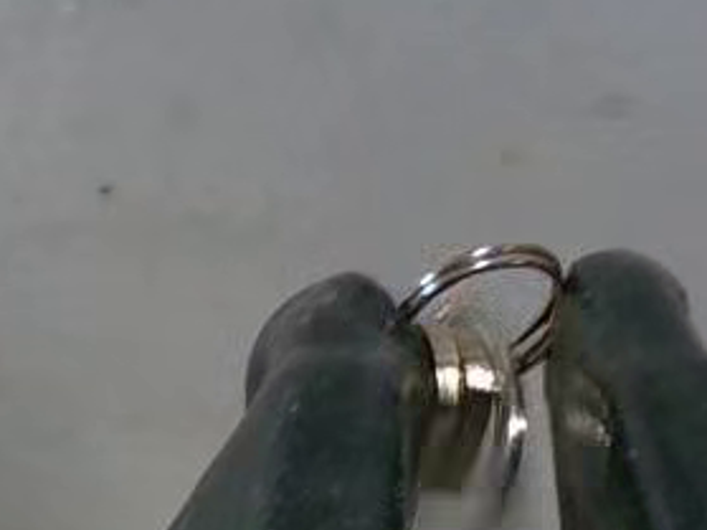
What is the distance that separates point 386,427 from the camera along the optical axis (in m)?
0.07

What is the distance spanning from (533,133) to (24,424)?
0.59 meters

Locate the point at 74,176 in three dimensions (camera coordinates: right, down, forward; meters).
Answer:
(-0.213, -0.068, 0.800)

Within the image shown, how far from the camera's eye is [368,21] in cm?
62.4

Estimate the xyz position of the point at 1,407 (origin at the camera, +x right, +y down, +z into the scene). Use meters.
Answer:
(-0.325, 0.131, 0.969)

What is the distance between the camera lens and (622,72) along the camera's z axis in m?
0.58

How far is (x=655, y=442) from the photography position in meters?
0.07

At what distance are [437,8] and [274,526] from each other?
1.866ft

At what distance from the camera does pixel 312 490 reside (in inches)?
2.51

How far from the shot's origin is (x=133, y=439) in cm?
92.1

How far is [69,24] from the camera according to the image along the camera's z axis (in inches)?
28.42

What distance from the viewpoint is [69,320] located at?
2.863 ft
